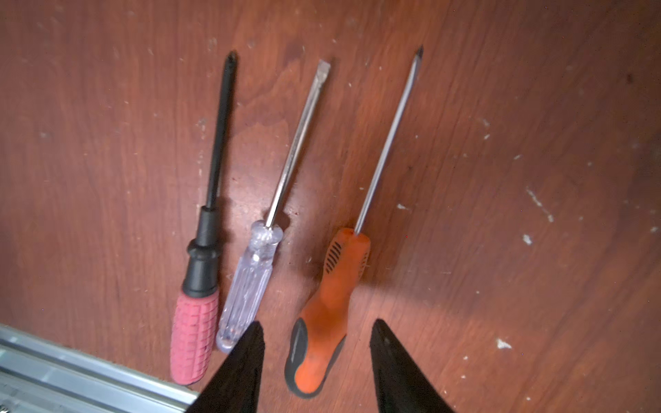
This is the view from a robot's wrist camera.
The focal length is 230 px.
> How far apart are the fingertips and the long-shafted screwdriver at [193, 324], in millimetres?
The gap is 71 mm.
